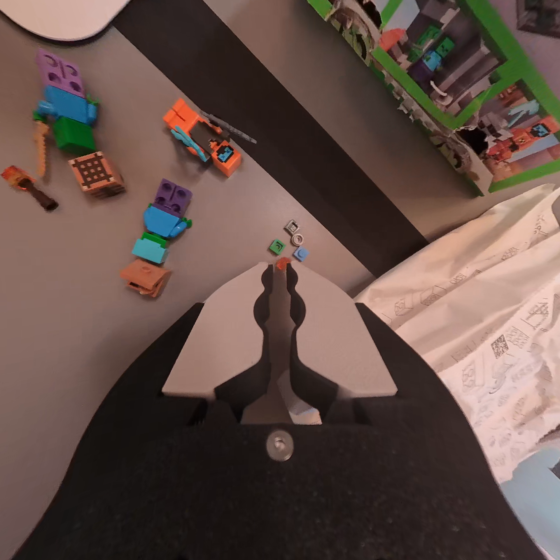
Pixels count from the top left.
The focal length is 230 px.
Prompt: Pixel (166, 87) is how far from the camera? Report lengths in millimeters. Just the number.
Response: 136

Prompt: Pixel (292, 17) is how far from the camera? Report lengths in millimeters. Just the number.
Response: 147

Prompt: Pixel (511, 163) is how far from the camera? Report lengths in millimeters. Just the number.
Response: 148

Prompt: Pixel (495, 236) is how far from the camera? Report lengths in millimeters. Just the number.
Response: 161

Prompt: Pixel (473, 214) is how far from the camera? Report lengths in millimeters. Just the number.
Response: 182

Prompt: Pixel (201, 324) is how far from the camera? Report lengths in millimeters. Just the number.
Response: 85

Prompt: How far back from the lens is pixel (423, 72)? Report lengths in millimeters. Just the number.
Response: 132

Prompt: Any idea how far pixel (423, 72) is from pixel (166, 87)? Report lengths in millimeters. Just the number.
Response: 146

